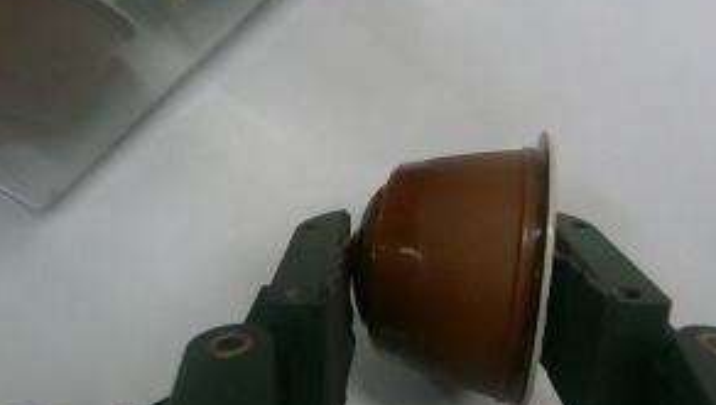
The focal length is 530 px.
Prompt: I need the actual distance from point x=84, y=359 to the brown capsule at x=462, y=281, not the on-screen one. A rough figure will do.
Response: 9 centimetres

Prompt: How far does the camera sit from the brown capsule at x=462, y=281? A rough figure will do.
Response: 8 centimetres

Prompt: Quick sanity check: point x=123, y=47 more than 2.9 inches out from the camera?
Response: yes

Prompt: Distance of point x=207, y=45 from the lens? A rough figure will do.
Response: 16 centimetres

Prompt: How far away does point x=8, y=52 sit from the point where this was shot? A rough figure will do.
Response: 11 centimetres

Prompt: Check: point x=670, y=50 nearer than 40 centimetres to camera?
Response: yes

